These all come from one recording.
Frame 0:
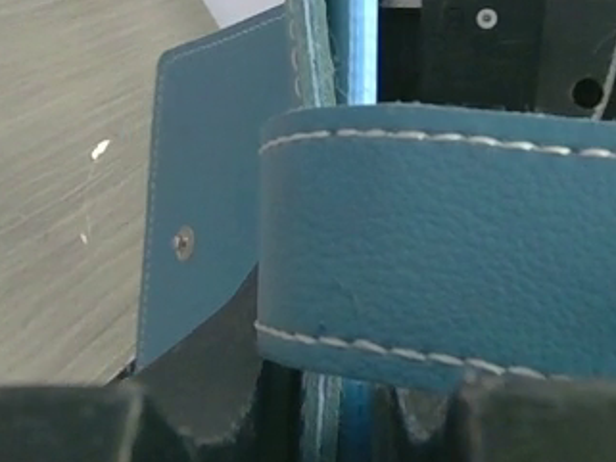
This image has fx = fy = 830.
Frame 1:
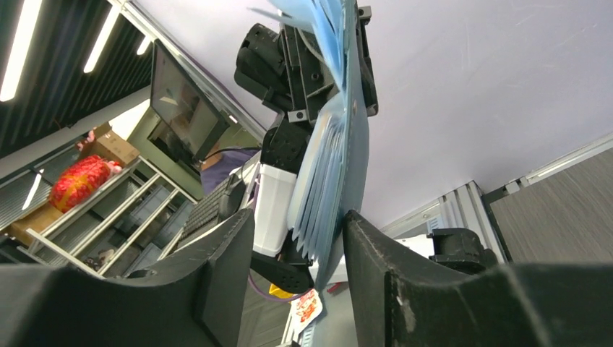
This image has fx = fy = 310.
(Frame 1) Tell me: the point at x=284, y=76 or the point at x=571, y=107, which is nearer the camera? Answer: Should be the point at x=284, y=76.
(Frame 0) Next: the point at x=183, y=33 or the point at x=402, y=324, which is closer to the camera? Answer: The point at x=402, y=324 is closer to the camera.
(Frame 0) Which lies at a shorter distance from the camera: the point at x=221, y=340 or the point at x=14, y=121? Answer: Closer: the point at x=221, y=340
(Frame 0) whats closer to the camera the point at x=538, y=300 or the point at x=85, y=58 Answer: It looks like the point at x=538, y=300 is nearer.
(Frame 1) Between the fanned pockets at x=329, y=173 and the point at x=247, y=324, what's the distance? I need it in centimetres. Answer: The distance is about 297.1 cm.
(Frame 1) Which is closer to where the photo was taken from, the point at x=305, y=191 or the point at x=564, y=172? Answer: That's the point at x=305, y=191.
